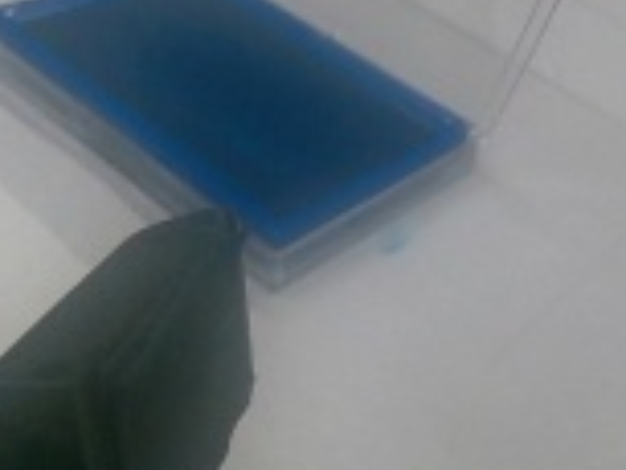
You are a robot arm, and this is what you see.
what is distance of point (476, 443) to the camera
Use a full sentence. -> Point (476, 443) has a depth from the camera of 20.4 centimeters.
What's the camera depth reading for point (313, 259)? Use a full sentence. -> The camera sees point (313, 259) at a depth of 24.0 centimeters.
What's the camera depth reading for point (570, 279)? Use a full sentence. -> Point (570, 279) lies at roughly 25.0 centimeters from the camera.
Quick one: depth of point (22, 251)? Use a full sentence. -> Point (22, 251) is at a depth of 24.0 centimeters.
